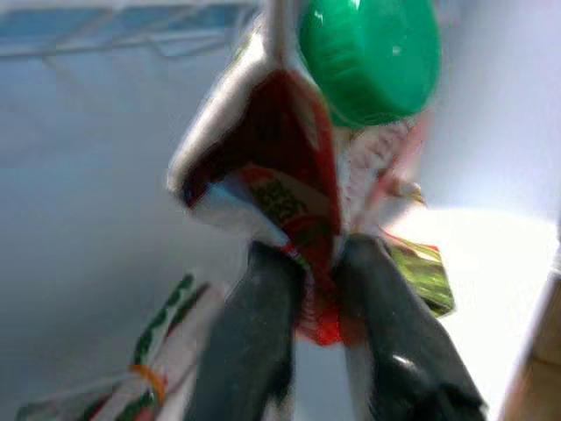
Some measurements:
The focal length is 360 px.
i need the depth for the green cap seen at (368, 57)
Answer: 6.3 centimeters.
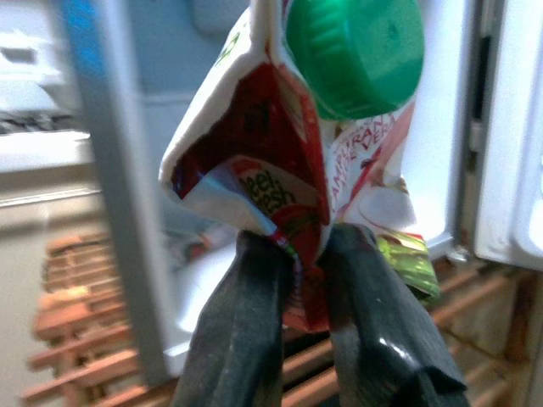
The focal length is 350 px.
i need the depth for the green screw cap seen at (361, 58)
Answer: 6.1 centimeters.
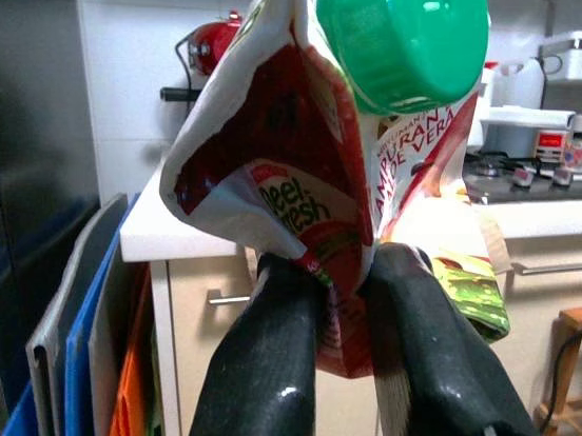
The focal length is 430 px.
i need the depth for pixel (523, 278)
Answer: 62.8 centimeters.
